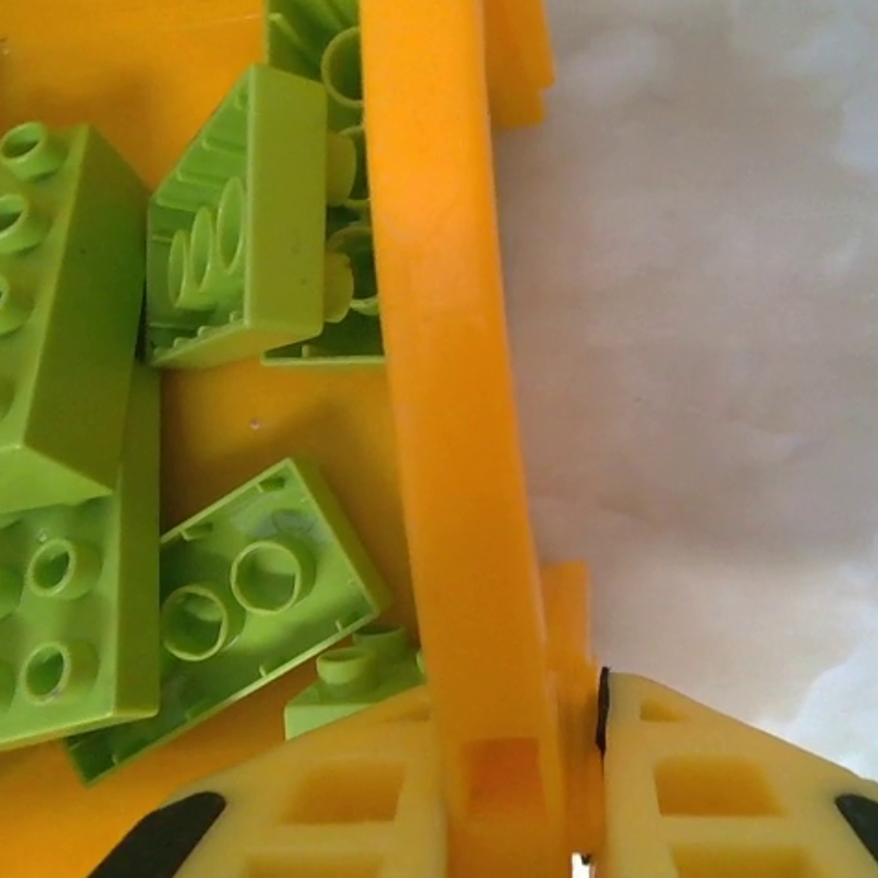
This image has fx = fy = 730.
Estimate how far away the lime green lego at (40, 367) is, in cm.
11.9
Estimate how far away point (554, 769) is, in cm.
5.9
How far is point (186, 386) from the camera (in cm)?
13.8
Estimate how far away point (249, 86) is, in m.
0.10
